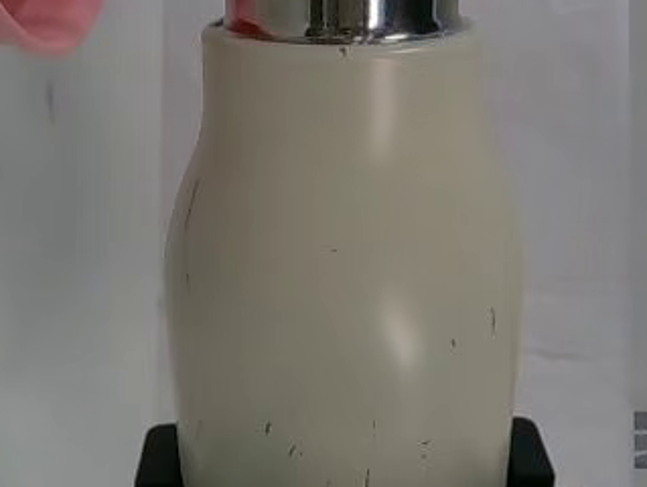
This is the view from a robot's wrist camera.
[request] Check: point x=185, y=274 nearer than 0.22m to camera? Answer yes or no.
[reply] yes
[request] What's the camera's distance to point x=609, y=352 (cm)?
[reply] 54.0cm
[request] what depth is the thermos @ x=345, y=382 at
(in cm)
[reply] 13.5cm
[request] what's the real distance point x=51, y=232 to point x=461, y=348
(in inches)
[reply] 9.5in
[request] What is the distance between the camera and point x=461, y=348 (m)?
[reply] 0.140m
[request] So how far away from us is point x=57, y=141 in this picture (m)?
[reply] 0.341m
